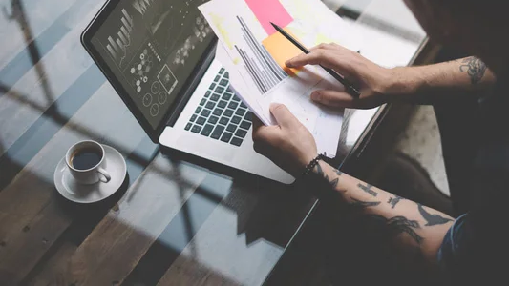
Kindly provide the distance between the pencil seen at column 328, row 70 and the white saucer seen at column 92, row 189.
A. 40 centimetres B. 25 centimetres
Answer:
A
Give me the range from the camera to the white saucer.
A. 29 centimetres B. 61 centimetres C. 130 centimetres
Answer:
C
Distance from the laptop keyboard seen at column 221, row 113 to the spot at pixel column 252, row 71?
A. 68 centimetres B. 17 centimetres C. 9 centimetres D. 34 centimetres
Answer:
C
What's the as-the-crow-flies distance from the pink sticky note seen at column 267, row 10 to the document with charts seen at column 272, row 49?
A. 5 centimetres B. 3 centimetres C. 11 centimetres D. 7 centimetres
Answer:
D
camera to the document with charts seen at column 272, row 49 distance pls
A. 221 centimetres B. 139 centimetres
Answer:
B
Please report the distance between the lens and the pencil.
A. 139 centimetres B. 268 centimetres
Answer:
A
what is distance of the laptop keyboard to the camera
A. 138 centimetres B. 243 centimetres C. 78 centimetres D. 428 centimetres
Answer:
A
Report the depth value at the pink sticky note.
A. 142 centimetres B. 204 centimetres
Answer:
A
